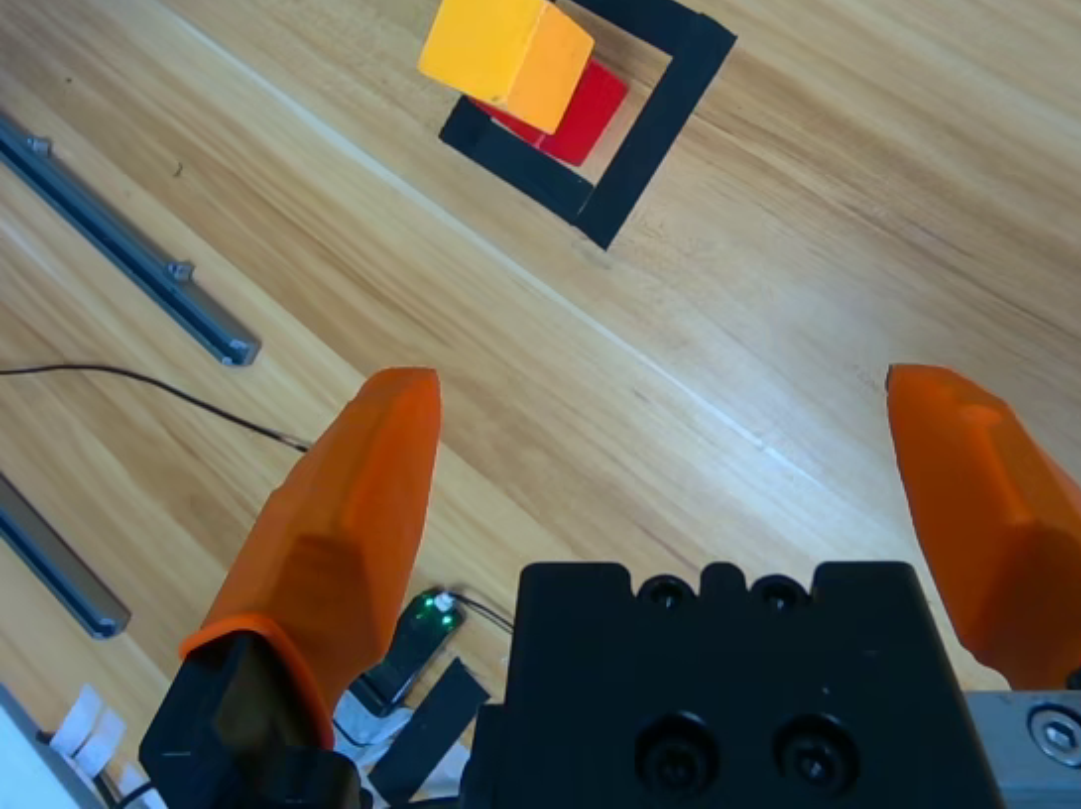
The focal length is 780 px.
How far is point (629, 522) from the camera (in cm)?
33.6
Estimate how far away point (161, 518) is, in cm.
43.4
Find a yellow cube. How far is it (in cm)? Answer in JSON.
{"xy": [504, 46], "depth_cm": 25.8}
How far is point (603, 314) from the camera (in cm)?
33.7
